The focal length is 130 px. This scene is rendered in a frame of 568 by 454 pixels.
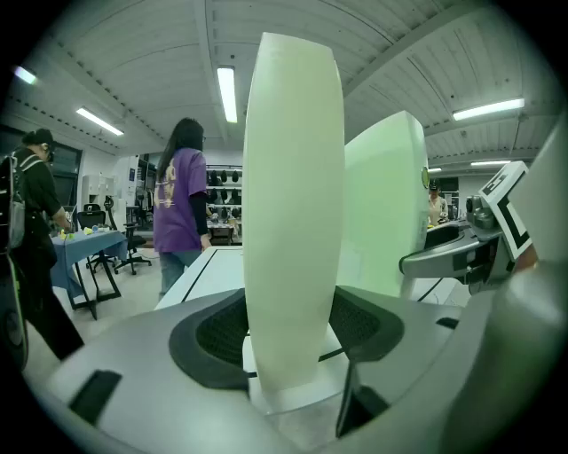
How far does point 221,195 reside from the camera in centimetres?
283.0

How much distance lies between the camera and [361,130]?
8.140 ft

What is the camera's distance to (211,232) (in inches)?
105.19

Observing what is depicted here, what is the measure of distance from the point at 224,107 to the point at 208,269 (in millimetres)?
2331

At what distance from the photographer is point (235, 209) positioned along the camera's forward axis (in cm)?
293.8

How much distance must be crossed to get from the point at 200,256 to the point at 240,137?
3775mm

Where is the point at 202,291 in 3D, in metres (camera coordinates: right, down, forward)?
(-0.187, 0.153, 0.256)

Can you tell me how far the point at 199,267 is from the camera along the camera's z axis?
36.1 cm

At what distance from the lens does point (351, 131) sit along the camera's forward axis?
259.2cm

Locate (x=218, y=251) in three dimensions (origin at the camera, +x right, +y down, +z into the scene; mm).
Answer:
(-275, 114, 514)

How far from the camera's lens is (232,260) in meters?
0.443

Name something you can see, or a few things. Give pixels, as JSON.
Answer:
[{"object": "green box", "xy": [387, 213]}, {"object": "yellow box", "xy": [292, 205]}]

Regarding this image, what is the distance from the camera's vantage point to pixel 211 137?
2957 millimetres
